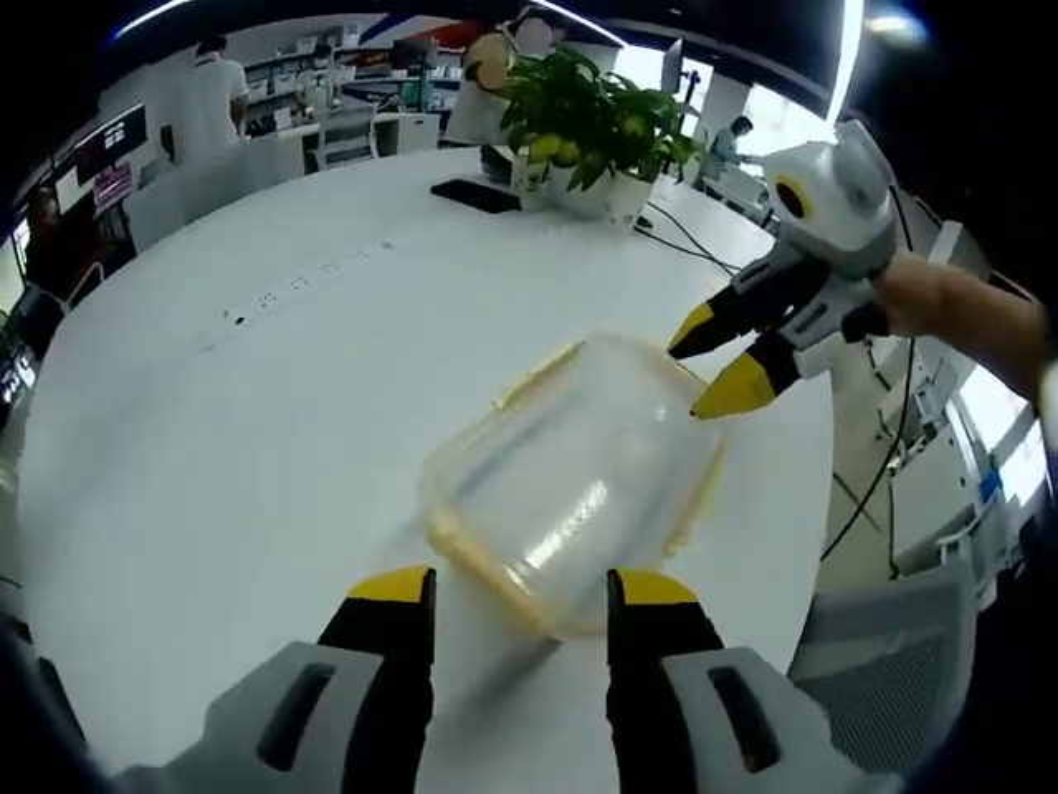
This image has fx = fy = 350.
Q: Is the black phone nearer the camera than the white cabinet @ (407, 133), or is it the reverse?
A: The black phone
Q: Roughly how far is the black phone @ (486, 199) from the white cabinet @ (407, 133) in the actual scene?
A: 111.1 in
